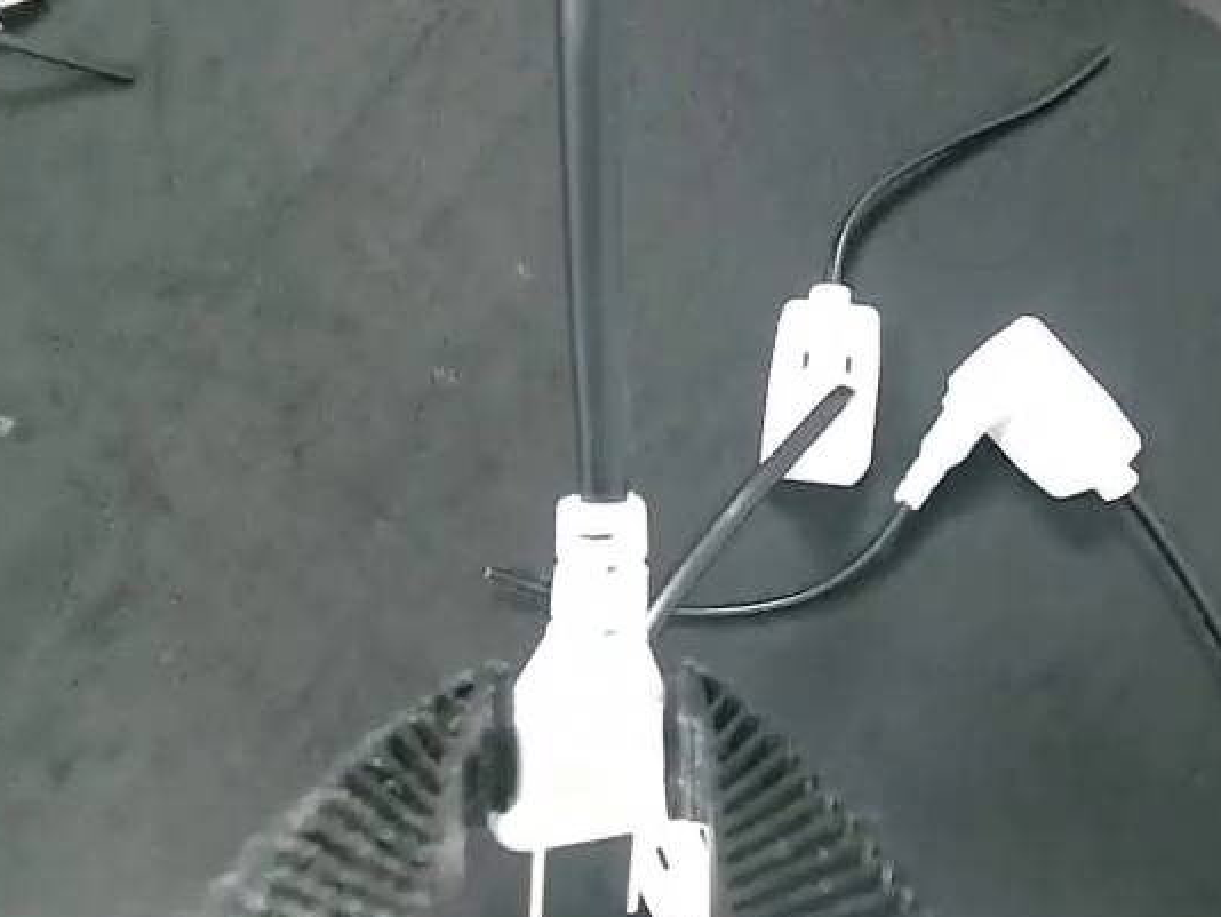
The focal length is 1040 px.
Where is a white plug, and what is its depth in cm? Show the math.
Pixel: (828, 337)
Opposite edges: (768, 377), (880, 390)
Apparent size = √((880 − 768)² + (390 − 377)²) = 113 px
Real size ≈ 3.0 cm
Distance from the camera = focal length × real size ÷ apparent size = 1040 × 3.0 ÷ 113 = 27.6 cm
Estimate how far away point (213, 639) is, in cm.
29.1
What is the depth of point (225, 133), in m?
0.311
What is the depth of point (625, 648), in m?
0.127
